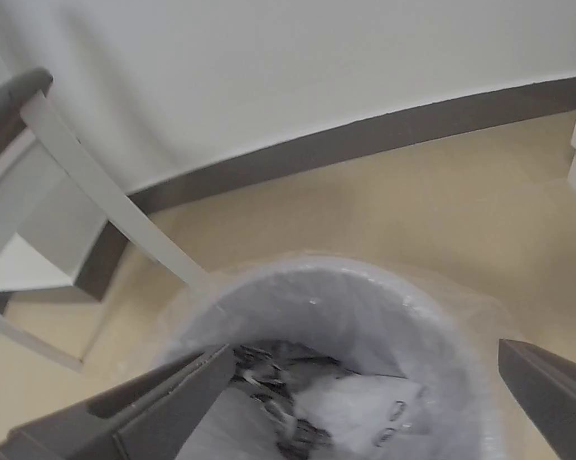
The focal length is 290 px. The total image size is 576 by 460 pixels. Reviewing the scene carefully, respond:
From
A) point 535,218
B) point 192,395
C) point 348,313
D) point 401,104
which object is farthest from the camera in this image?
point 401,104

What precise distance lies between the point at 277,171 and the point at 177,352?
21.02 inches

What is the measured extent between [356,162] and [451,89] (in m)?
0.262

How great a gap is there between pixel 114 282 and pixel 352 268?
75.5cm

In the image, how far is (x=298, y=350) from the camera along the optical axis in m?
0.240

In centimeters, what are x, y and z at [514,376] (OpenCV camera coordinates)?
(7.0, 5.1, 7.0)

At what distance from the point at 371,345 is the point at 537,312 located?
0.272 meters

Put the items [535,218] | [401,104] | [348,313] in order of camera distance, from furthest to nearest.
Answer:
[401,104], [535,218], [348,313]

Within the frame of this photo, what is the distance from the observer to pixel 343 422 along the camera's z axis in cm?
23.5

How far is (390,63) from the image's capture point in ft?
1.499

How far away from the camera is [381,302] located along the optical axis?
0.584ft

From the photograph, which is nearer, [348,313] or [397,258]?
[348,313]

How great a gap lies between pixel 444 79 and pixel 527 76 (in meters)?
0.191

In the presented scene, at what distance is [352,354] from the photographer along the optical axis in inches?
9.39

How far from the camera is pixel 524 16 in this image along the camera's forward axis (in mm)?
320

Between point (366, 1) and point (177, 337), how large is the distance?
1.727 ft

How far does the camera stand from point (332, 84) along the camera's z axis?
0.510 m

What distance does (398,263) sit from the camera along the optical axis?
43.2 cm

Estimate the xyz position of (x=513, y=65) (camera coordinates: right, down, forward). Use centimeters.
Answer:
(43.1, -32.7, 39.8)

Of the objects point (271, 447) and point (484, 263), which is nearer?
point (271, 447)

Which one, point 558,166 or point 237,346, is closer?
point 237,346

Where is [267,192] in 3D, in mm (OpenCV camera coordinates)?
(-49, -87, 691)

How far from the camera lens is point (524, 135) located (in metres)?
0.453
